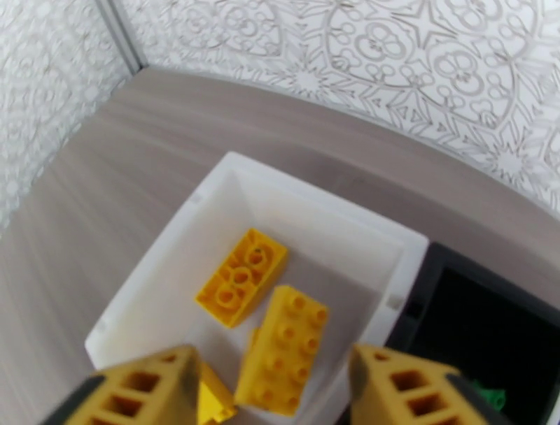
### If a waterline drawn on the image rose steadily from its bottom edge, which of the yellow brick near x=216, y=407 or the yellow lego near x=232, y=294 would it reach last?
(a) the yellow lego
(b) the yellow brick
(a)

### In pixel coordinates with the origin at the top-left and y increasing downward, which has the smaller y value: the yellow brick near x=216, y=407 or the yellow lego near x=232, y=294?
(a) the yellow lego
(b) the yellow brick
(a)

